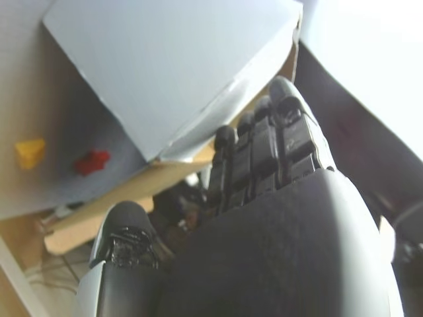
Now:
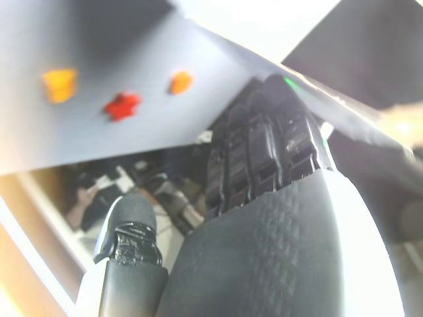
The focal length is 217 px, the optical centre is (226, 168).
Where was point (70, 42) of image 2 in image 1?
[47, 119]
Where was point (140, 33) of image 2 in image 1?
hidden
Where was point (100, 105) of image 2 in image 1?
[71, 163]
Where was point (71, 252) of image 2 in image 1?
[19, 302]
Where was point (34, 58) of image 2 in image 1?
[9, 133]
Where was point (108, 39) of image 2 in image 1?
[84, 114]
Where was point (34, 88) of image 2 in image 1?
[5, 155]
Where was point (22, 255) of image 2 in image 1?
out of view
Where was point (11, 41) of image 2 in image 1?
out of view
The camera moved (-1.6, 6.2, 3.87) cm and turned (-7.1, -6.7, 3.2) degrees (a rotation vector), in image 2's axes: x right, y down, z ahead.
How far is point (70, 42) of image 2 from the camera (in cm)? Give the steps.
Match in image 1: (47, 119)
Lens distortion: small
Without the rotation = (47, 119) rotated by (7.1, 6.7, -3.2) degrees = (78, 104)
Shift in y = 104 - 42 = 62 px
Pixels from centre = 104 - 168 = -64 px
Depth = (focal length · move down - pixels from centre · move ahead) / shift = (217 · 6.2 - (-64) · 3.87) / 62 = (1345.4 - (-247.68)) / 62 = 1593.08 / 62 = 25.7 cm
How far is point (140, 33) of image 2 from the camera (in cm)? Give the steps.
Match in image 1: hidden, so can't triangulate
Depth by eye ≈ 31.1 cm
